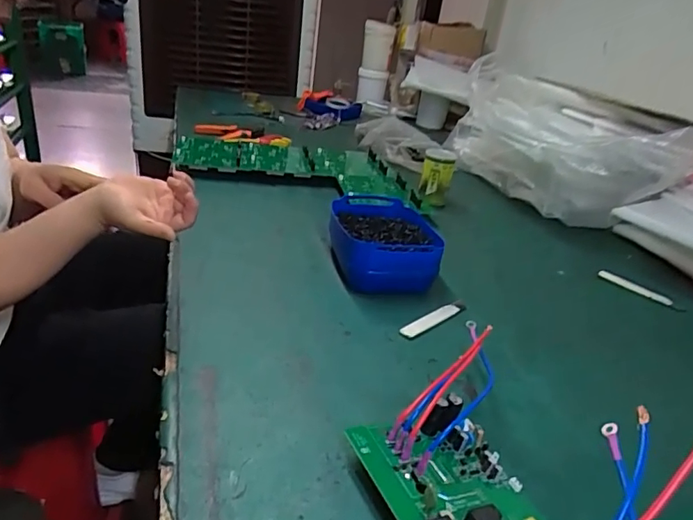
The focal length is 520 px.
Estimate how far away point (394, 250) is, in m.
0.800
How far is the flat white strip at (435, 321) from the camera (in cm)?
72.0
